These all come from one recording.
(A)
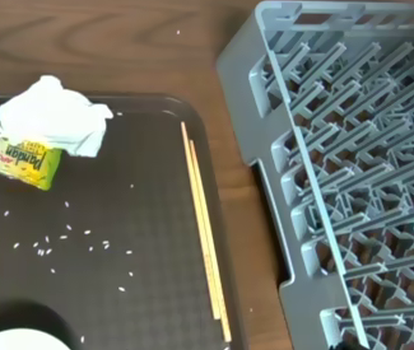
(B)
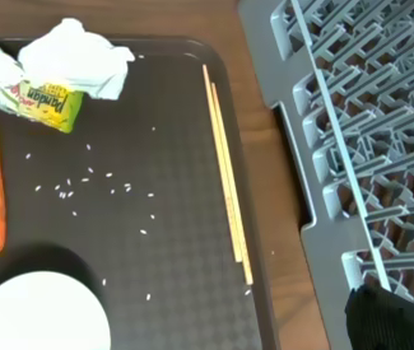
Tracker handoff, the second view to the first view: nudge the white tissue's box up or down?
Down.
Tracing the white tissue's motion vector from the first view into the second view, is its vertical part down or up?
Up.
